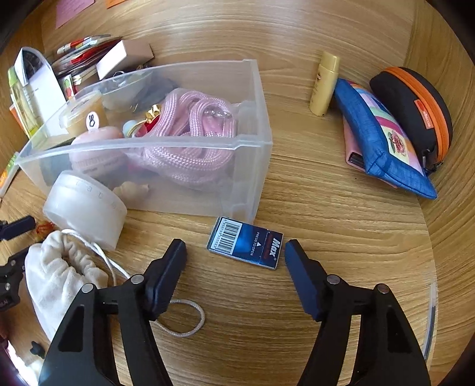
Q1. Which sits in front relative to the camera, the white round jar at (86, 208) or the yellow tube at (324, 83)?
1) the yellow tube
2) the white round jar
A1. 2

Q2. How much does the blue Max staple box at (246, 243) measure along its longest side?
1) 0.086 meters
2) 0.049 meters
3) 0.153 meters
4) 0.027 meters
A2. 2

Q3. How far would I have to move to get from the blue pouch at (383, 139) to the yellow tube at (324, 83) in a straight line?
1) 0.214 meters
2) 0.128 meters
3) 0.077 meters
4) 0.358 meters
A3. 2

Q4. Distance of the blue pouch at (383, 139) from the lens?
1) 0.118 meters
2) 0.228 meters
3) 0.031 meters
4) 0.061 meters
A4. 1

